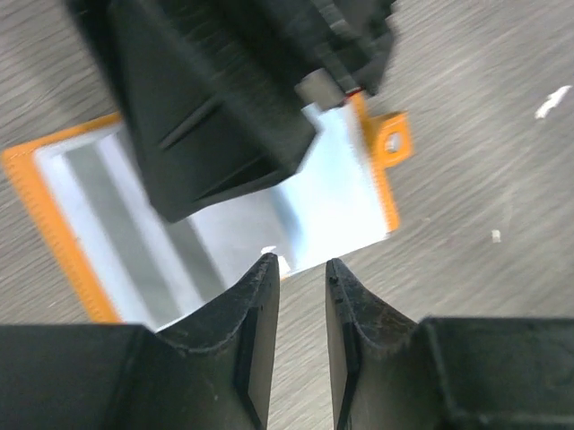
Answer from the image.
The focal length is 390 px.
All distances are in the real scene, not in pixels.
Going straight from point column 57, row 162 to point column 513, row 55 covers 25 cm.
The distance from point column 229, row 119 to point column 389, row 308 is 6 cm.
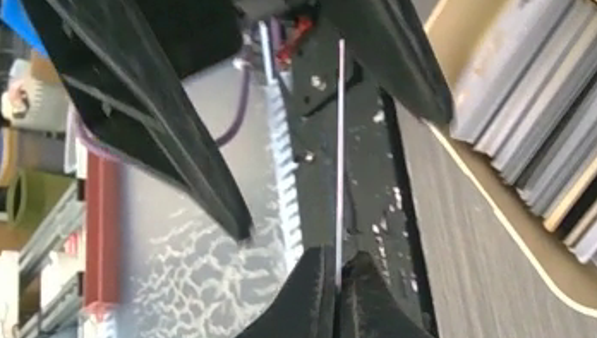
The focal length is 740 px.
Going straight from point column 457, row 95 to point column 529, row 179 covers 7 cm.
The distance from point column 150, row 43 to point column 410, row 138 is 28 cm.
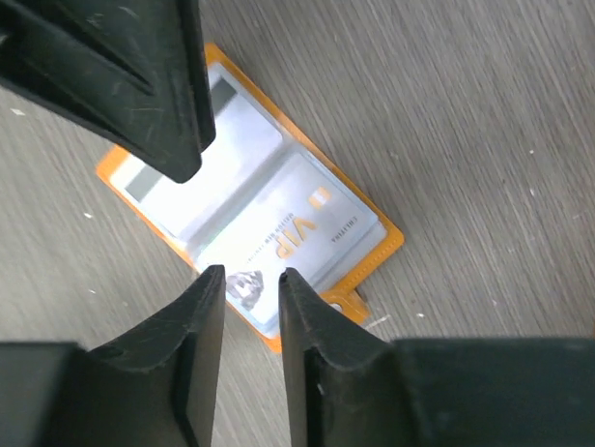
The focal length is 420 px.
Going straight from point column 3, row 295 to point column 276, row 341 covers 19 cm.
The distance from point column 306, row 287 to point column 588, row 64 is 21 cm.
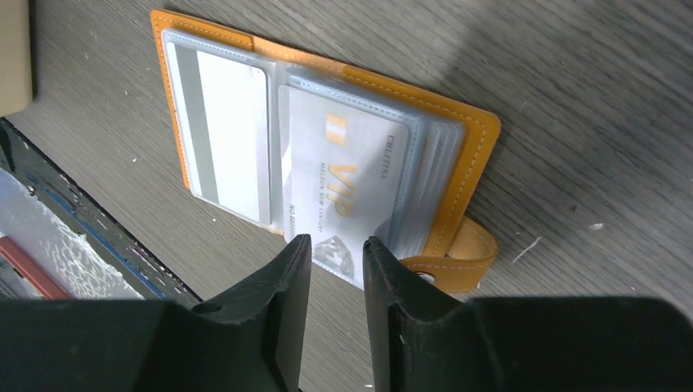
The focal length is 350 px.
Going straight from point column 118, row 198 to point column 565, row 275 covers 33 cm.
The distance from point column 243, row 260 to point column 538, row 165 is 20 cm.
